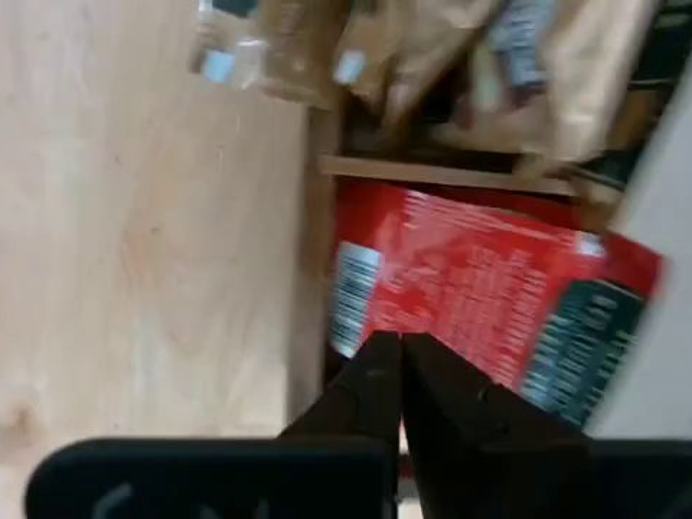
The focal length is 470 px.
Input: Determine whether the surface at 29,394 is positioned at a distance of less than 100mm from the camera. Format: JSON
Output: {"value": false}
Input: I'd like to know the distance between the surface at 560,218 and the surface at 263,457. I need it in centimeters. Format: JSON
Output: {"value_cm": 9.4}
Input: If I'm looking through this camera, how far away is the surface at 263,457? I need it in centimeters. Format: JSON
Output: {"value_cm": 3.5}
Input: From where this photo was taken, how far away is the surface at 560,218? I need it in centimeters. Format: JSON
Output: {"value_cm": 10.7}
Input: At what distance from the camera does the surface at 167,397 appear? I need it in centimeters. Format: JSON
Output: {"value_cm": 17.2}
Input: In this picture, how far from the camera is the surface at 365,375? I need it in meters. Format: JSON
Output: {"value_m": 0.077}
